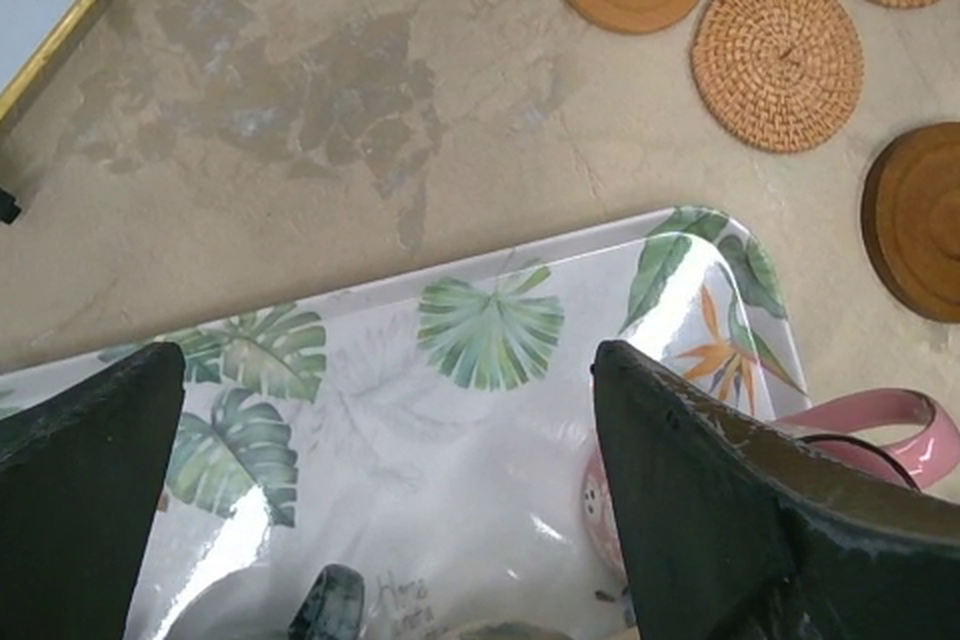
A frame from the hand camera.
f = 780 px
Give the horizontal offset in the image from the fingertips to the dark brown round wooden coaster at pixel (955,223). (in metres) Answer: 0.294 m right
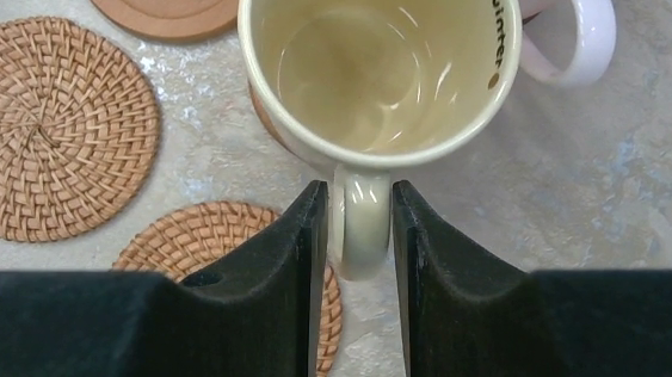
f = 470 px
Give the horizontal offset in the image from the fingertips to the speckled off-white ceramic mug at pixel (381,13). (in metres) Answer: 0.008 m right
